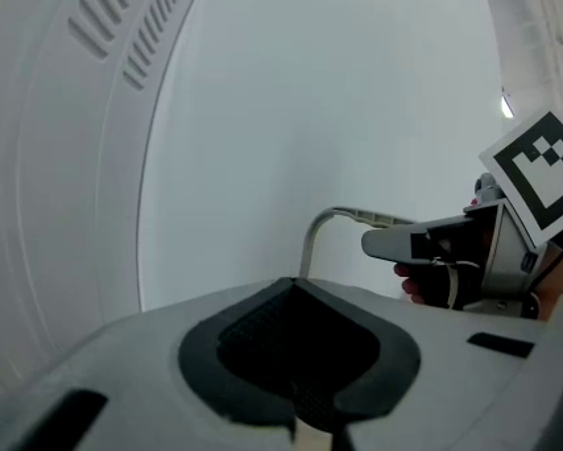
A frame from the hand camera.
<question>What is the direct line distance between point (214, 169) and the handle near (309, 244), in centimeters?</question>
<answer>Around 20.6 cm.</answer>
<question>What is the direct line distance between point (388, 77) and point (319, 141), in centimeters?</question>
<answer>Around 21.9 cm.</answer>
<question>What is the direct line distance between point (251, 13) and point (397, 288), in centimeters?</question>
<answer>Around 70.0 cm.</answer>
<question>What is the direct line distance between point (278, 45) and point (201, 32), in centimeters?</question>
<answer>Around 11.9 cm.</answer>
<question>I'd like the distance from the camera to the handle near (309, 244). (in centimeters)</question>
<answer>The handle near (309, 244) sits about 36.1 cm away.</answer>
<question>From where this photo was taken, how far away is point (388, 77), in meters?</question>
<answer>That's 0.297 m.</answer>
